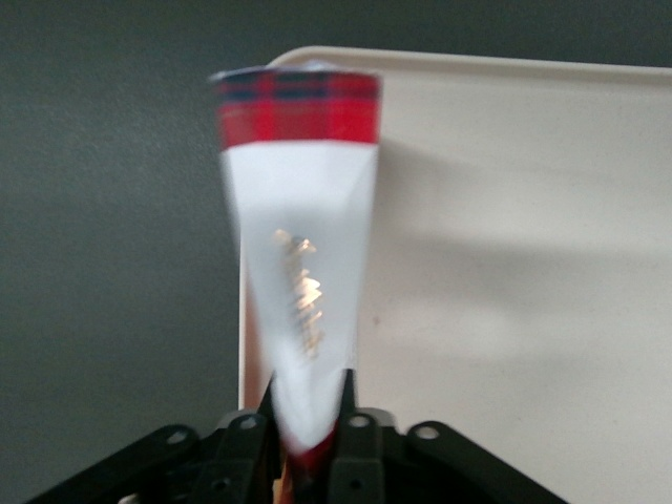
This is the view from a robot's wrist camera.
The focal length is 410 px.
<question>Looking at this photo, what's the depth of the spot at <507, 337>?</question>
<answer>Around 22 centimeters</answer>
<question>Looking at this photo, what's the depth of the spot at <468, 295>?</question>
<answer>Around 22 centimeters</answer>
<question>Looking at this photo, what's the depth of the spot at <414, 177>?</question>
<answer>Around 21 centimeters</answer>
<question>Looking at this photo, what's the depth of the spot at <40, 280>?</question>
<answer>Around 21 centimeters</answer>
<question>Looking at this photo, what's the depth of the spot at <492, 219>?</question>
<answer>Around 21 centimeters</answer>
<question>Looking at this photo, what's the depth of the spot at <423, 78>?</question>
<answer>Around 20 centimeters</answer>
